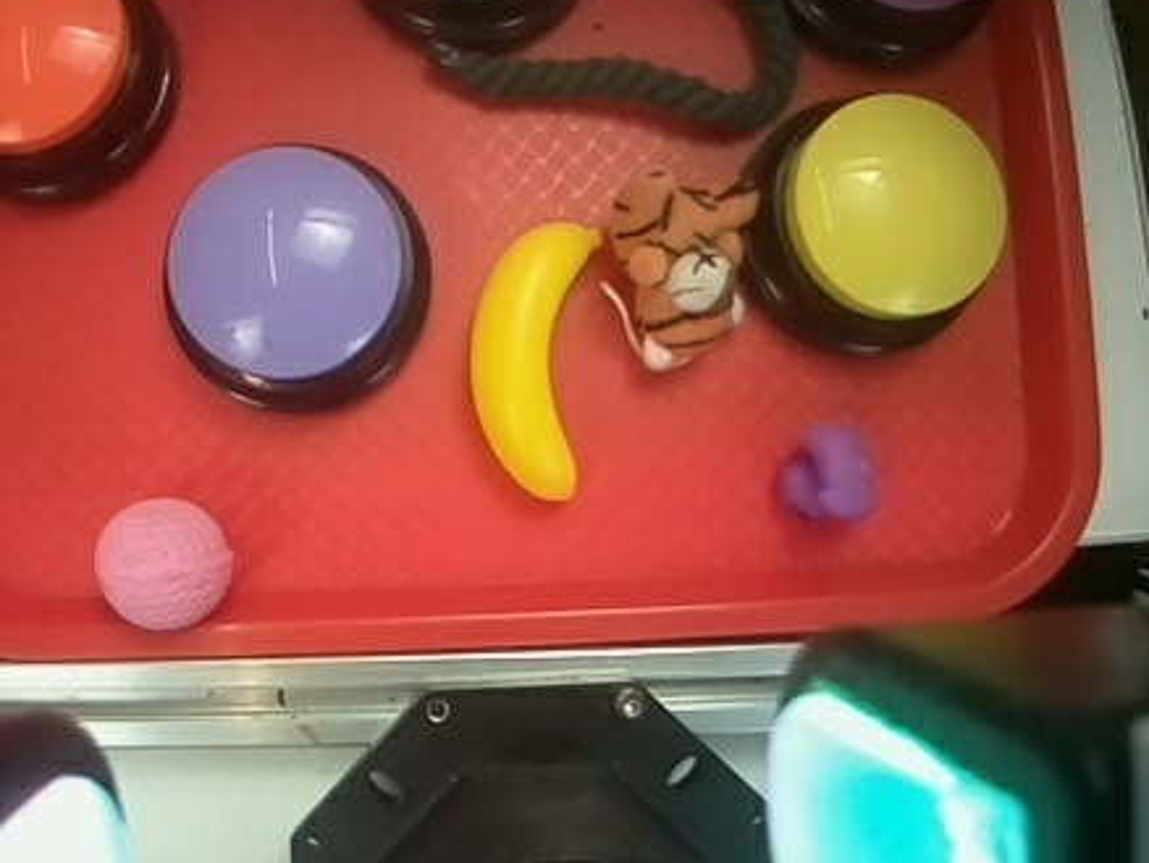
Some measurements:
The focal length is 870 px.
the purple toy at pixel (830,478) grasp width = 30 millimetres
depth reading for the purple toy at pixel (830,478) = 270 millimetres
